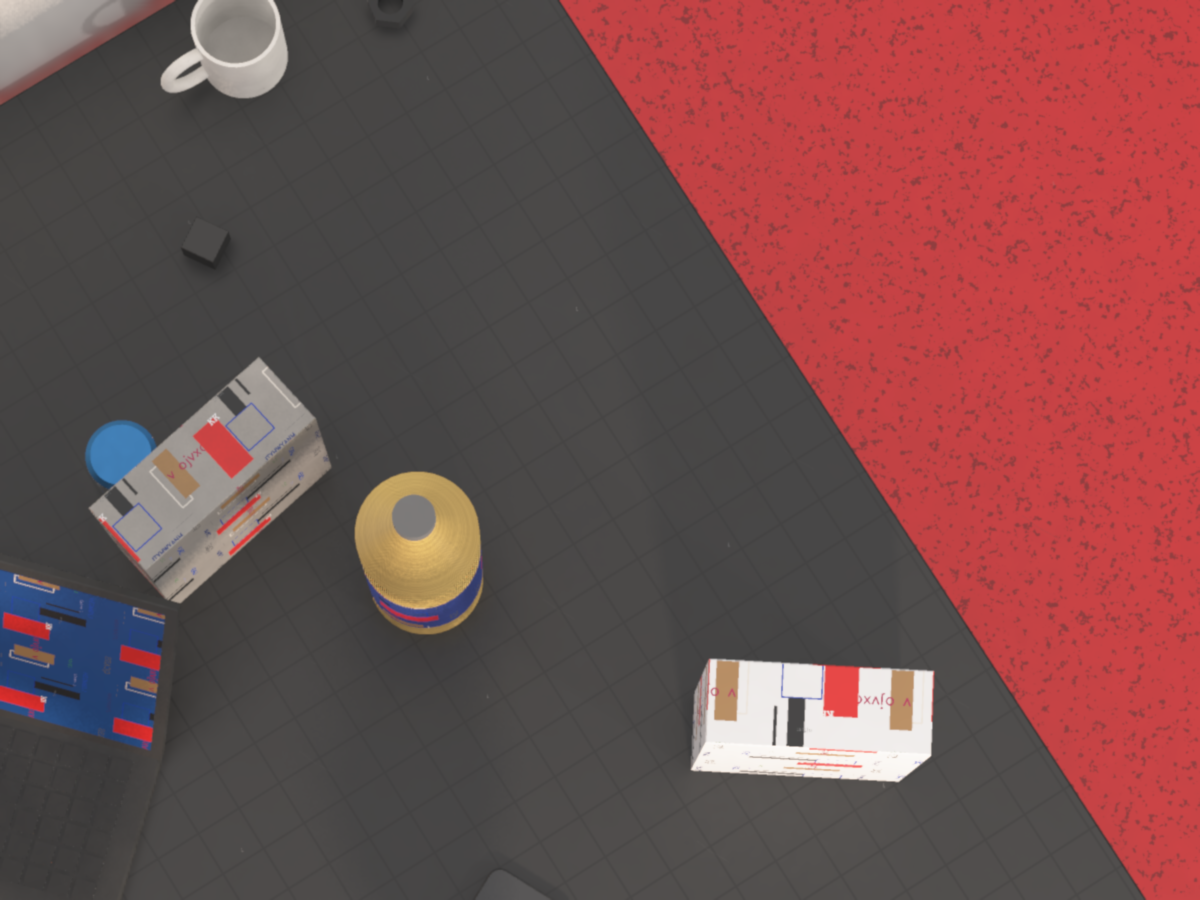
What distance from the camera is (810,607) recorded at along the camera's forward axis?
2.798 meters

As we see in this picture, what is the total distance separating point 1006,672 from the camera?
3.702 m

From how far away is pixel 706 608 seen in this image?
2796 mm

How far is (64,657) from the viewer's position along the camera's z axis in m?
2.687

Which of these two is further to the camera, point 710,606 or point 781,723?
point 710,606

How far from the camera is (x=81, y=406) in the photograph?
2.814m

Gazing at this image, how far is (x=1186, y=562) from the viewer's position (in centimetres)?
372.5

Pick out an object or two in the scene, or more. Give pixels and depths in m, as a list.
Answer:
- box (214, 482): 2.590 m

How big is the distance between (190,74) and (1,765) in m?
0.556

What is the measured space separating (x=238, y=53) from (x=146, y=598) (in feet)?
1.592

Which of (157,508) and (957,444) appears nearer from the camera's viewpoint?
(157,508)

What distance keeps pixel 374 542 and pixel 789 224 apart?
1.322 metres

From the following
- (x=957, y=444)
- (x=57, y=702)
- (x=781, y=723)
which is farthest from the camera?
(x=957, y=444)

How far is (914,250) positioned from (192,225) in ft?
3.804

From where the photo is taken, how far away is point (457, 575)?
8.395 feet

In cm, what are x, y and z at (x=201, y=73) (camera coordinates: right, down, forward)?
(-31.1, -29.4, 283.4)

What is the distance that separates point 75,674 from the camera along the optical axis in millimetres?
2700

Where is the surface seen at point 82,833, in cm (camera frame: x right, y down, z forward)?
(-39.2, 29.0, 274.5)
